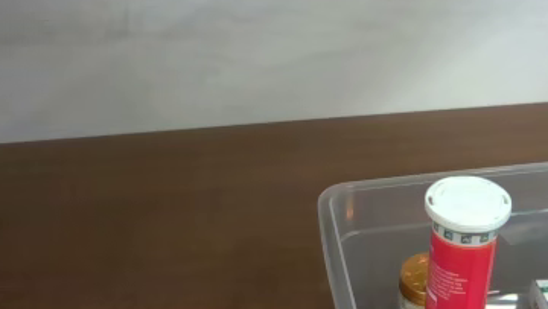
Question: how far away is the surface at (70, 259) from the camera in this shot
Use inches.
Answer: 16.7 inches

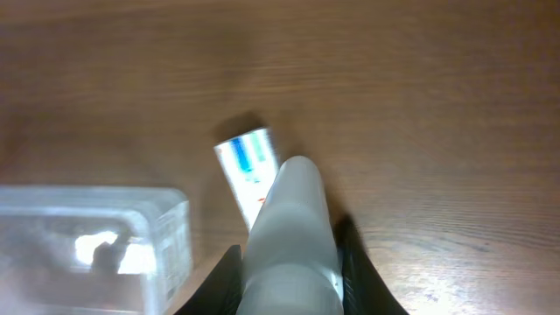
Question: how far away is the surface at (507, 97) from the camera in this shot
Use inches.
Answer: 10.6 inches

